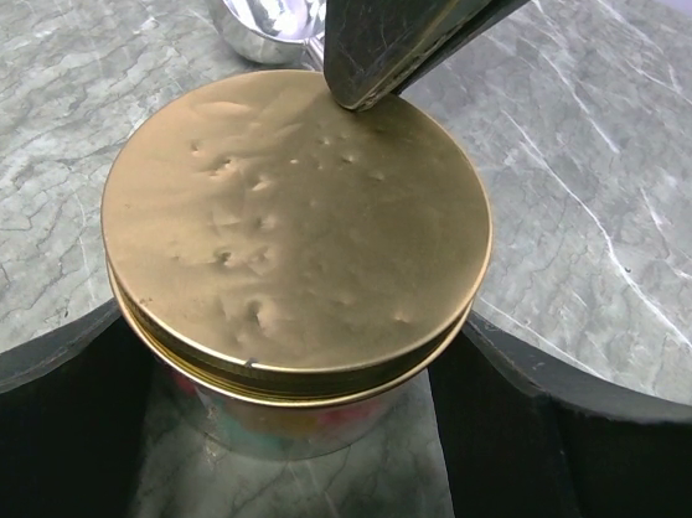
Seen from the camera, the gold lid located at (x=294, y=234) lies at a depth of 0.095 m.
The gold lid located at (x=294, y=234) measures 0.077 m across.
